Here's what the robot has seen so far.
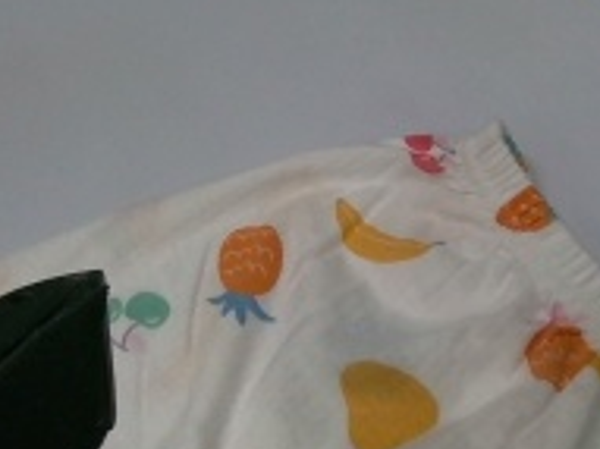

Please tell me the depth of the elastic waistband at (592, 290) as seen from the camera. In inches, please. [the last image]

about 8.2 inches

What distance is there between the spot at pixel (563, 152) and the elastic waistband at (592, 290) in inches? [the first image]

about 2.8 inches

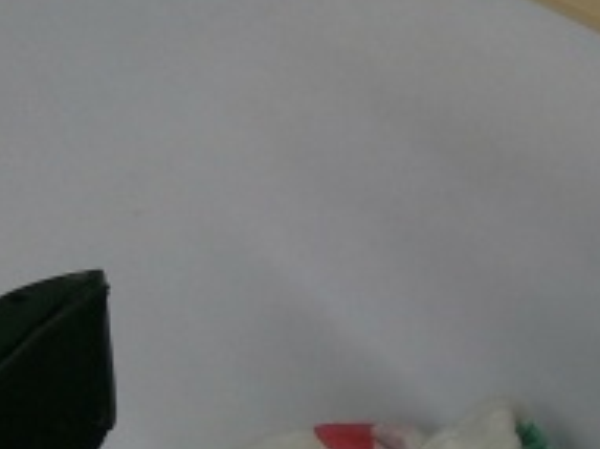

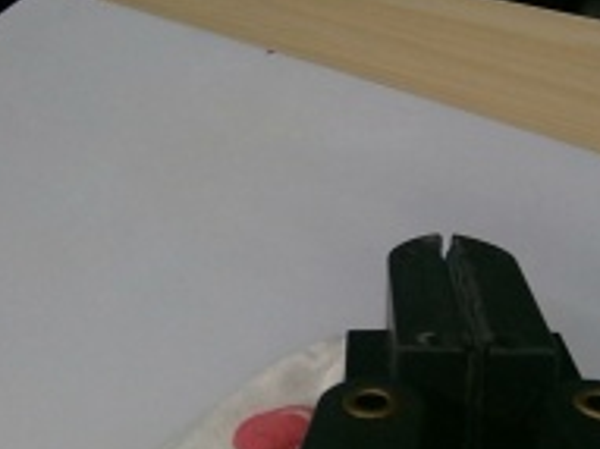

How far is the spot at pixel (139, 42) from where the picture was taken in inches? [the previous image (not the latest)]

about 9.2 inches

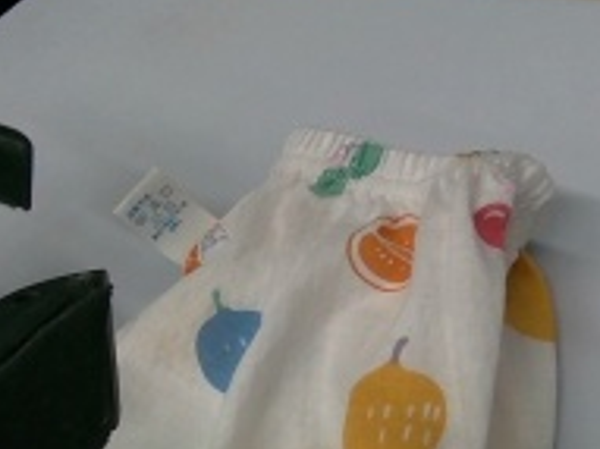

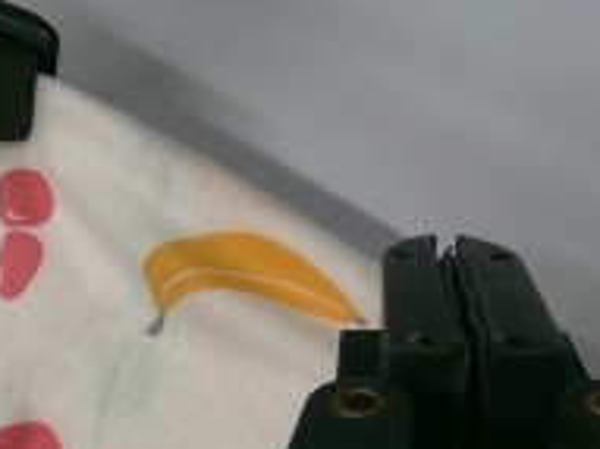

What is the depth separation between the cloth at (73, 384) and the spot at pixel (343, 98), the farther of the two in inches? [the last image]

about 1.4 inches

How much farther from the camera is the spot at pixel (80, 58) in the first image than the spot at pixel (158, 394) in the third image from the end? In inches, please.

4.9 inches

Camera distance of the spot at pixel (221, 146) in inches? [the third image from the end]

about 11.5 inches

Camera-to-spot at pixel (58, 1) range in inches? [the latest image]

about 11.5 inches

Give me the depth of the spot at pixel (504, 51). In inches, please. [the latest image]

about 7.1 inches

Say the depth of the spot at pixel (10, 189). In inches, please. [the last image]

about 7.1 inches

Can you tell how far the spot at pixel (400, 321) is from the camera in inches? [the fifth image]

about 3.2 inches

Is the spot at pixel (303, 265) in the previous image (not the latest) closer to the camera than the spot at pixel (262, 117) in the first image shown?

yes

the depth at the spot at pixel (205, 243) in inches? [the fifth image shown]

about 6.0 inches

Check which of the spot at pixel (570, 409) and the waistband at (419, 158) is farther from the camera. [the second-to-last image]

the waistband at (419, 158)

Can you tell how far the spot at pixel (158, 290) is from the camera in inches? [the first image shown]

about 9.7 inches

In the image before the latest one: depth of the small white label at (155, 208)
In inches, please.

about 9.5 inches

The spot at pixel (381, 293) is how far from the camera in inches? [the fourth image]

about 7.4 inches

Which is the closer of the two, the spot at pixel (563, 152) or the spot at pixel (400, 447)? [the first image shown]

the spot at pixel (400, 447)

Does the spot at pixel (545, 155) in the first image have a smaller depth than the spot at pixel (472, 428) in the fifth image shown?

no

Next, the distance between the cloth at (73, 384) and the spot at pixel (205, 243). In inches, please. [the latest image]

about 1.8 inches

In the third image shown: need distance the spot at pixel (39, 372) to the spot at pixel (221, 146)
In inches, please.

about 4.4 inches

